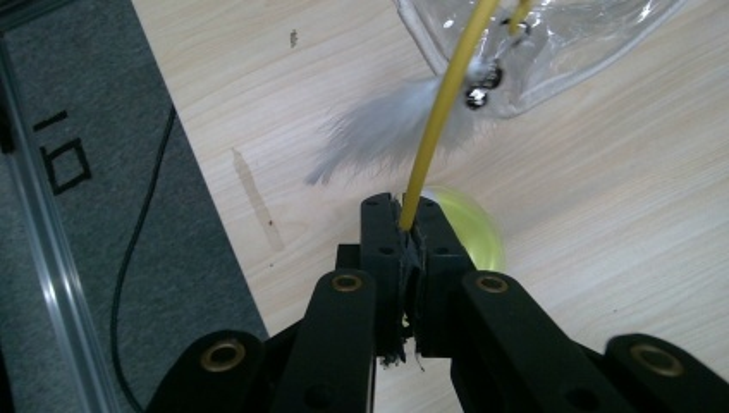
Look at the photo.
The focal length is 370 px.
**What is the direct line distance between the grey feather at column 391, row 129 and the spot at pixel column 645, row 351 in mm? Answer in JSON.**
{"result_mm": 246}

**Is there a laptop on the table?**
No, there isn't.

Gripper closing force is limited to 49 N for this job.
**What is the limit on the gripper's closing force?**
49 N

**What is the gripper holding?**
It is holding a thin yellow stick.

**What's the straight distance from the spot at pixel column 392, row 160 over to the spot at pixel column 287, row 92 in mm? Answer in JSON.**
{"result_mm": 101}

**Which of the grey feather at column 391, row 129 or the spot at pixel column 645, row 351 is the shorter distance from the camera? Answer in JSON.**
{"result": "spot at pixel column 645, row 351"}

**how far between the spot at pixel column 155, row 129 and the spot at pixel column 537, row 166
(in mm) Answer in JSON.**
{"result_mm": 980}

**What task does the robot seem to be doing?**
Moving a feather toy by its stick

